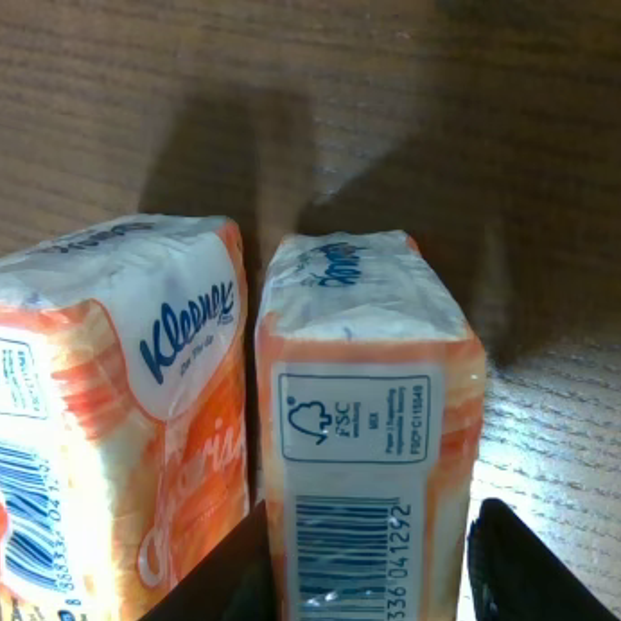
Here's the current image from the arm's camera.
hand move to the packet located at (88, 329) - Left by 33 millimeters, up by 41 millimeters and back by 9 millimeters
